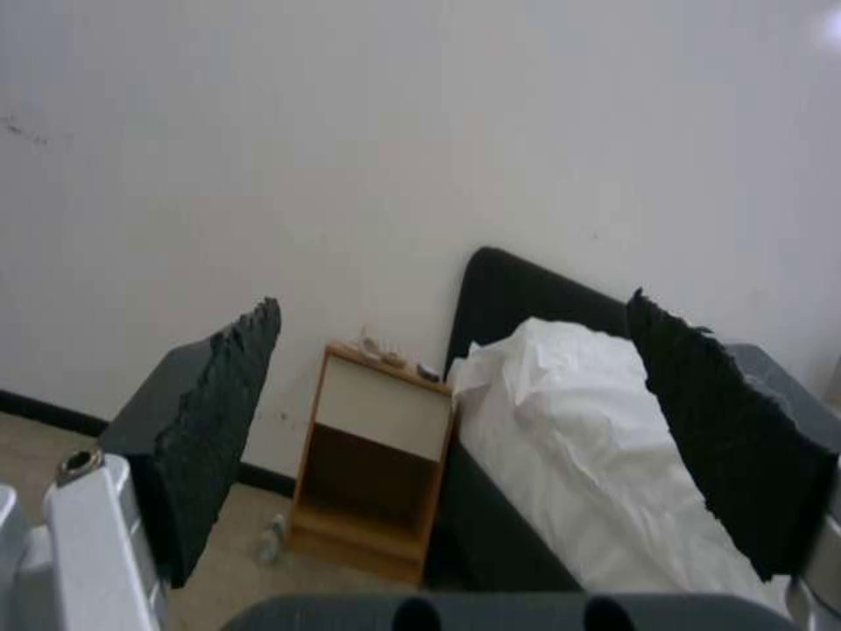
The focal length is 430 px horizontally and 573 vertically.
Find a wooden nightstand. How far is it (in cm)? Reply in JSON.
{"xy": [381, 423], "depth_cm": 118.6}
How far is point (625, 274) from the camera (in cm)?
166.6
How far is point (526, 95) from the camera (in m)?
1.568
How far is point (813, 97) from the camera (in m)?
1.781
